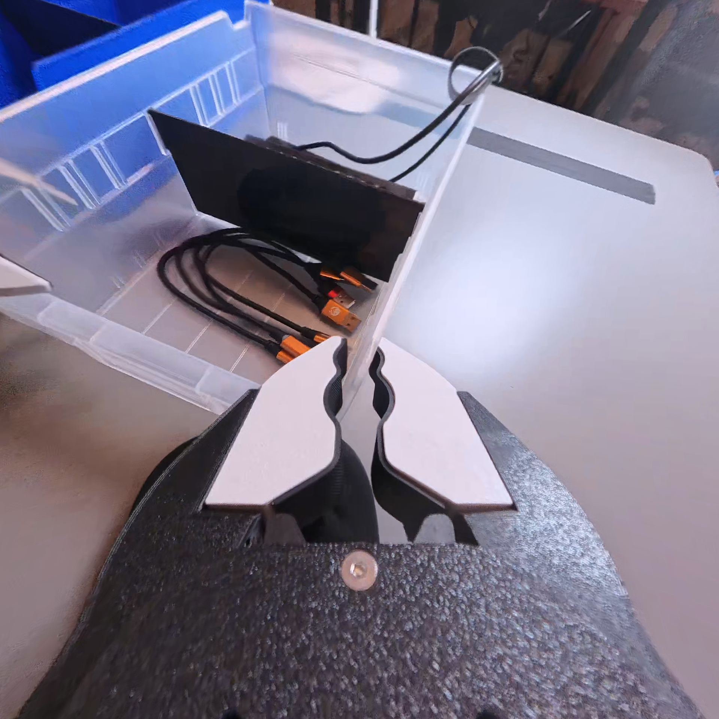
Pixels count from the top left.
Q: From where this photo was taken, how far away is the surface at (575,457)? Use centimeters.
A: 20.9 cm.
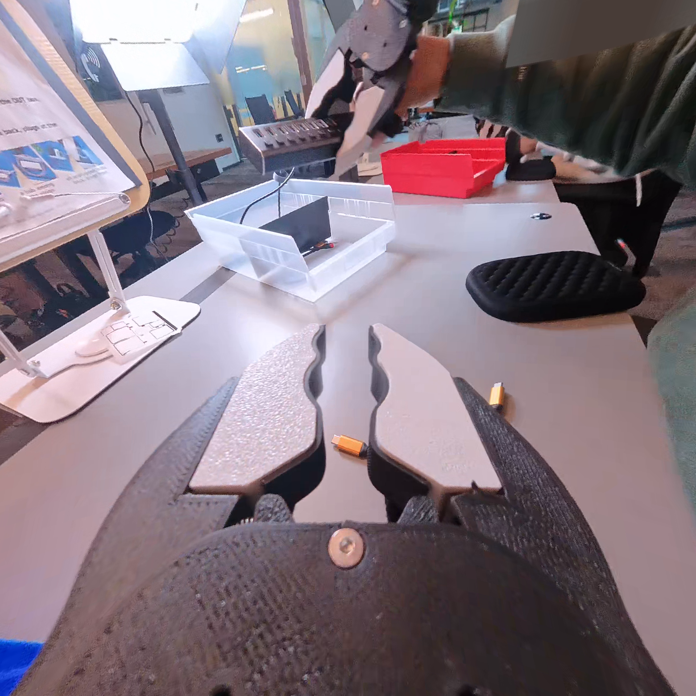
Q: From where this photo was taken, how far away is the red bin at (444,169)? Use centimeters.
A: 75.7 cm.
